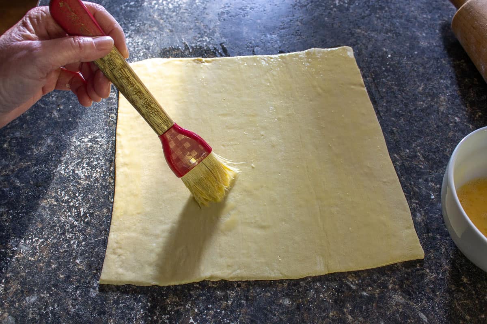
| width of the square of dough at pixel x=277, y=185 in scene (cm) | 24.0 |
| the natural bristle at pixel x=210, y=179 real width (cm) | 4.2 |
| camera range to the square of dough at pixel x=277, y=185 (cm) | 38.7 |
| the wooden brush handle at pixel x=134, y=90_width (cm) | 1.6 |
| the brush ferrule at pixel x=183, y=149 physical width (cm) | 3.7 |
